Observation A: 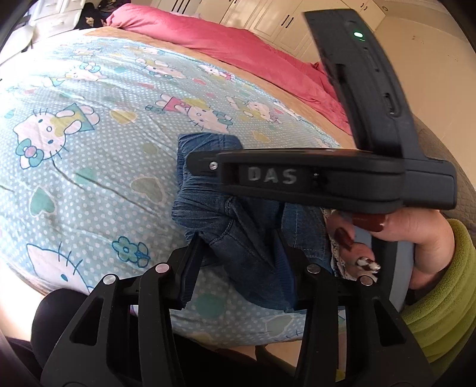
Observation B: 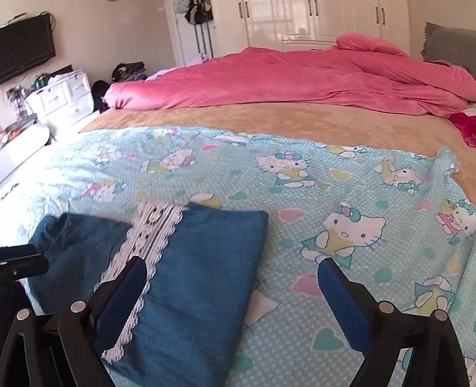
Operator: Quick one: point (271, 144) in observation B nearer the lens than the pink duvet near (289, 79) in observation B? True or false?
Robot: True.
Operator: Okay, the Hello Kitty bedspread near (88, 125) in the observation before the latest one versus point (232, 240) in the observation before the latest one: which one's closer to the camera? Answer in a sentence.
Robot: Weighing the Hello Kitty bedspread near (88, 125) in the observation before the latest one against point (232, 240) in the observation before the latest one for camera distance, the nearer is point (232, 240) in the observation before the latest one.
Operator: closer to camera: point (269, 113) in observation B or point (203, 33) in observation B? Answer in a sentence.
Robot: For point (269, 113) in observation B versus point (203, 33) in observation B, closer to the camera is point (269, 113) in observation B.
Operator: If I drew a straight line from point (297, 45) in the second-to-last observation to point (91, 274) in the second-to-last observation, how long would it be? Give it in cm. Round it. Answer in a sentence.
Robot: Going straight from point (297, 45) in the second-to-last observation to point (91, 274) in the second-to-last observation covers 301 centimeters.
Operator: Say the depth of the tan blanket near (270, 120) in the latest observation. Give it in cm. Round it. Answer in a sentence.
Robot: The tan blanket near (270, 120) in the latest observation appears at a camera distance of 58 centimeters.
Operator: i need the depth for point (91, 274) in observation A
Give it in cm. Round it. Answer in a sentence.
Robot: Point (91, 274) in observation A has a depth from the camera of 9 centimeters.
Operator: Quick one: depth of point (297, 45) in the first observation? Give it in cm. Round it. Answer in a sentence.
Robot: From where the picture was taken, point (297, 45) in the first observation is about 195 centimeters away.
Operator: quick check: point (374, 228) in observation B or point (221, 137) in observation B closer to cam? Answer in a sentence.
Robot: Of point (374, 228) in observation B and point (221, 137) in observation B, nearest the camera position is point (374, 228) in observation B.
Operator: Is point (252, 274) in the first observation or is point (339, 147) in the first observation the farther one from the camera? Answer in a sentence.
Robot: Of point (252, 274) in the first observation and point (339, 147) in the first observation, the one with the larger depth is point (339, 147) in the first observation.
